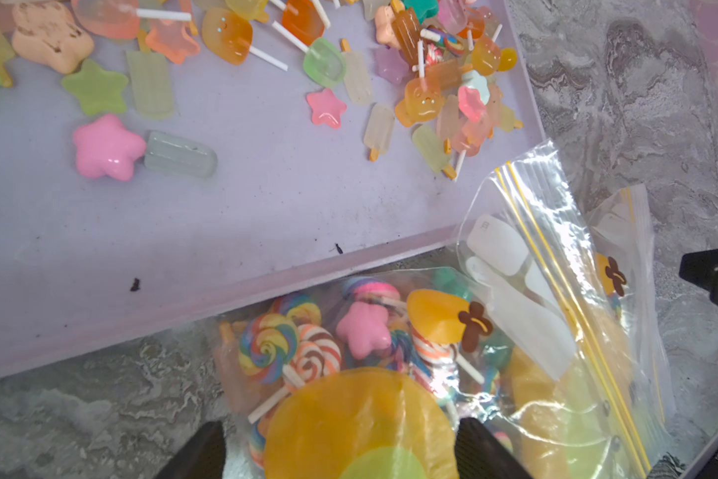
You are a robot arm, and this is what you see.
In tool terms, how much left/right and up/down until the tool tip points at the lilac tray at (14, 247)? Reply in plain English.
Approximately 11.6 centimeters to the left and 3.4 centimeters up.

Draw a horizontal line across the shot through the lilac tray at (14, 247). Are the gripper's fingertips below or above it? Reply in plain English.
The gripper's fingertips appear below the lilac tray at (14, 247) in the shot.

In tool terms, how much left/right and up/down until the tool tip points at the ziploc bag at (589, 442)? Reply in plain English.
Approximately 11.3 centimeters to the right and 5.6 centimeters down.

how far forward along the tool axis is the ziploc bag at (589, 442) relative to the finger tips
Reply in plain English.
Around 3.6 centimeters forward.

